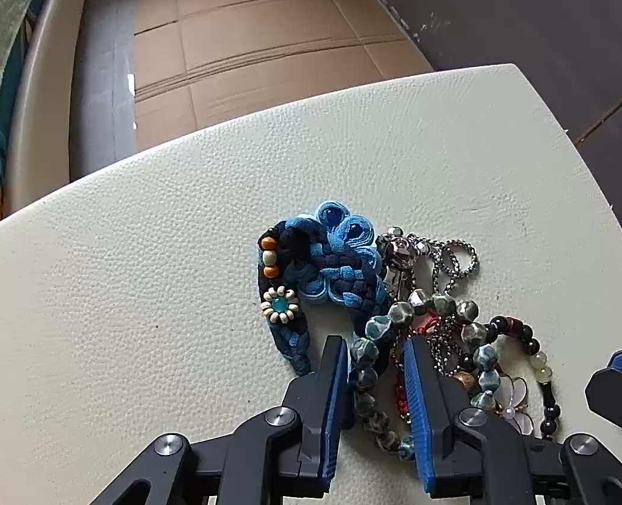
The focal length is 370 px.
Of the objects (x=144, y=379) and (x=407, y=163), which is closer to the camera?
(x=144, y=379)

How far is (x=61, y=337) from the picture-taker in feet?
0.42

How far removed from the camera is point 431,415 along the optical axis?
0.08 meters

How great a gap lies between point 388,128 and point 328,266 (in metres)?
0.08

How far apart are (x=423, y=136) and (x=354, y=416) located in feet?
0.43

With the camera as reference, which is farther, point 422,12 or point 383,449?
point 422,12

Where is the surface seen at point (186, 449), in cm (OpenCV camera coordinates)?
(-3.0, 4.3, 7.1)

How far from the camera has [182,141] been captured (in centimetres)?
16.2

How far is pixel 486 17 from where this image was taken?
1.792 ft

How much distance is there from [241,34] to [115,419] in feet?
2.93

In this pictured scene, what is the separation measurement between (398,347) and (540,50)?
2.023 ft

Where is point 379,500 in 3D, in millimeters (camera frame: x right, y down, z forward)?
(22, 97, 118)

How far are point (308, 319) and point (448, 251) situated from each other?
65 millimetres

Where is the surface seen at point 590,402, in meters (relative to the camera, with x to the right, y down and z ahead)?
(0.097, 0.055, 0.095)

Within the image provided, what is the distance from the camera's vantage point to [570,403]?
12.9cm

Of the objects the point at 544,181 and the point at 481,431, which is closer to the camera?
the point at 481,431

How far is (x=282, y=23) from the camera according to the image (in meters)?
0.80

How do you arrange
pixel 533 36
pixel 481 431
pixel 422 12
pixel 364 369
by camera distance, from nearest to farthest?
pixel 481 431 < pixel 364 369 < pixel 533 36 < pixel 422 12

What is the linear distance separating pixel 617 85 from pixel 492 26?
0.29 m

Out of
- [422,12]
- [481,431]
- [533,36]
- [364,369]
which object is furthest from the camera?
[422,12]

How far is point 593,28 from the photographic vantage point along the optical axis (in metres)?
0.35

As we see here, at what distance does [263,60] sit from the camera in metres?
0.75

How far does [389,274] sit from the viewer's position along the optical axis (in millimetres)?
138
